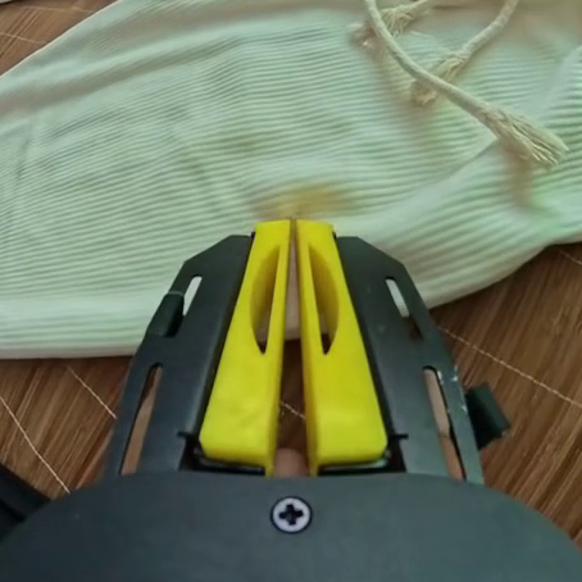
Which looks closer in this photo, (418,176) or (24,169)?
(418,176)

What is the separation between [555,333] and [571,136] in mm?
124

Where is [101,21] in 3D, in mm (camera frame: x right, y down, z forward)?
(-207, -279, 283)

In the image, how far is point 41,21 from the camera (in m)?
0.376

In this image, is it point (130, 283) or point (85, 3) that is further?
point (85, 3)

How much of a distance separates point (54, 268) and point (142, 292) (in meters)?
0.092

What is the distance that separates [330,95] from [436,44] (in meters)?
0.092

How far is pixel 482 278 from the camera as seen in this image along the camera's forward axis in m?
0.181

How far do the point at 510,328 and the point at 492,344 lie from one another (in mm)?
14

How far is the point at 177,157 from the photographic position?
24.3 cm

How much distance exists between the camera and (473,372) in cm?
19.0

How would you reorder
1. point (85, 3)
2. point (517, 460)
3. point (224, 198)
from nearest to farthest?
1. point (517, 460)
2. point (224, 198)
3. point (85, 3)

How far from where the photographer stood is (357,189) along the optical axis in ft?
0.674

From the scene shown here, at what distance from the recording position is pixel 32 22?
0.385m

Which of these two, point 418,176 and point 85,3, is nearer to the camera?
point 418,176

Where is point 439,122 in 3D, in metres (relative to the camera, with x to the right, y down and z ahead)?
(0.096, -0.105, 0.203)

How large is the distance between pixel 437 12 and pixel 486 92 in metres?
0.088

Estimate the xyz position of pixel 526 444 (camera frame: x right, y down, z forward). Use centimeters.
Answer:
(13.5, 9.4, 17.7)

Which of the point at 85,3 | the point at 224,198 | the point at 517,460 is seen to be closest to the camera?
the point at 517,460

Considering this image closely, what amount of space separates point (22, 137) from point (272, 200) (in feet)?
0.975

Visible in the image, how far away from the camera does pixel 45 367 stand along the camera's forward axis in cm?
25.2

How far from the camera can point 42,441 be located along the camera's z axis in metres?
0.244

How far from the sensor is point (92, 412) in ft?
0.773
